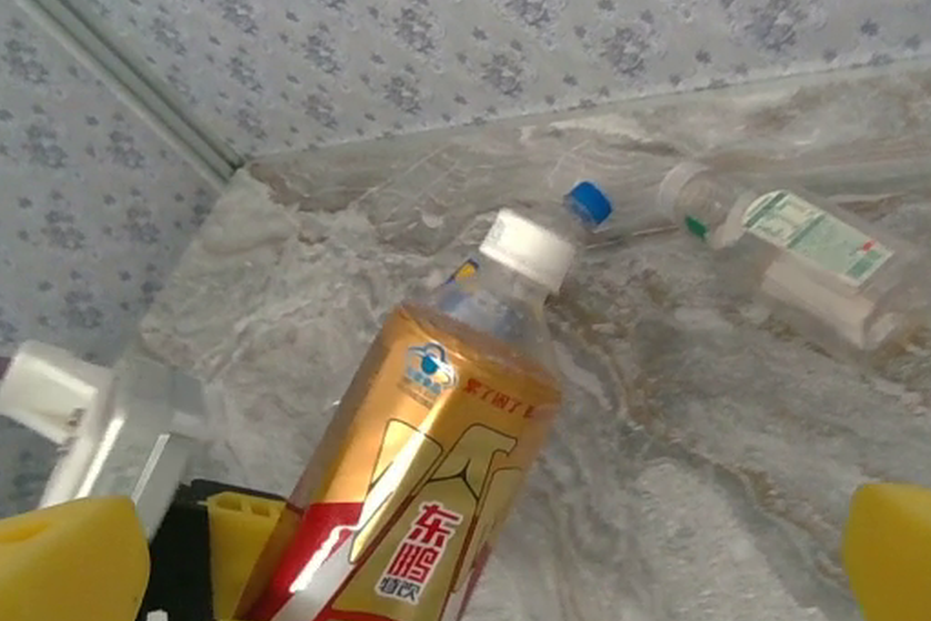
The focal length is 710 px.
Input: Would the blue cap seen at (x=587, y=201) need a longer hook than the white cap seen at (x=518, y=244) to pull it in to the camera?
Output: yes
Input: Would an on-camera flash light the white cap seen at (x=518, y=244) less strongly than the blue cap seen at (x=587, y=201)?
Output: no
